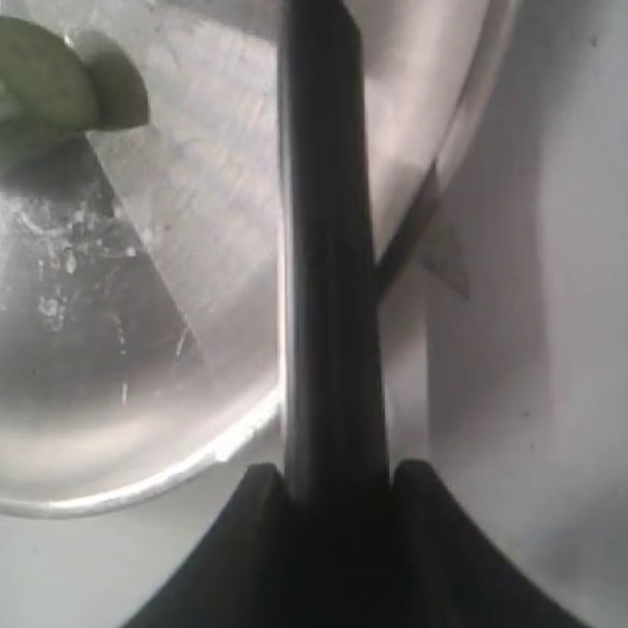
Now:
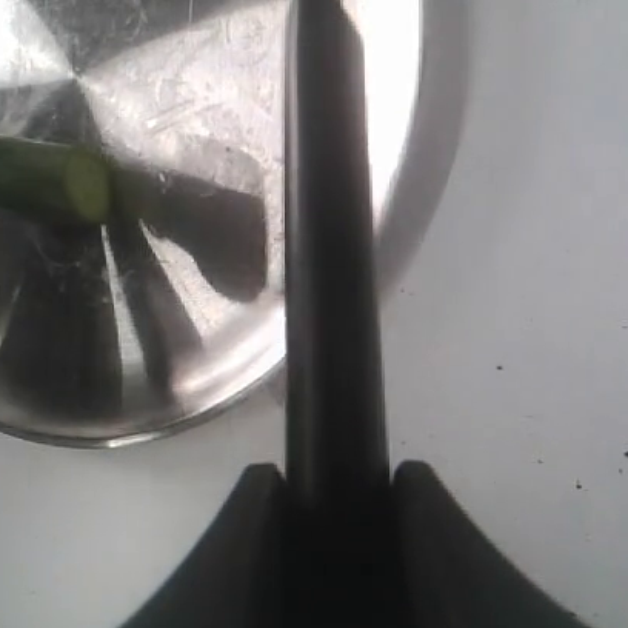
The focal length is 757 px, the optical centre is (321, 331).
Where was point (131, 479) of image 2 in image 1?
hidden
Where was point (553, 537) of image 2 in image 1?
out of view
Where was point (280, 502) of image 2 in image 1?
on the gripper
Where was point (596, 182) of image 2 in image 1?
out of view
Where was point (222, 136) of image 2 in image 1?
out of view
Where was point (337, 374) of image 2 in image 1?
moved
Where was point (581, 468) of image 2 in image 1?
out of view
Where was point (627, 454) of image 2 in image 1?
out of view
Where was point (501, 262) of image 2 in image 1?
out of view
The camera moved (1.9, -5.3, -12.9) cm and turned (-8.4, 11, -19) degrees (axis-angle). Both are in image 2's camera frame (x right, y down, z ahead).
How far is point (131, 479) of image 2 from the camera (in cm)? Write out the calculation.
Match in image 1: hidden, so can't triangulate
Estimated depth ≈ 29.0 cm
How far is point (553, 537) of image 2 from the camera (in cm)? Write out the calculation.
Match in image 1: out of view, so can't triangulate
Estimated depth ≈ 23.4 cm
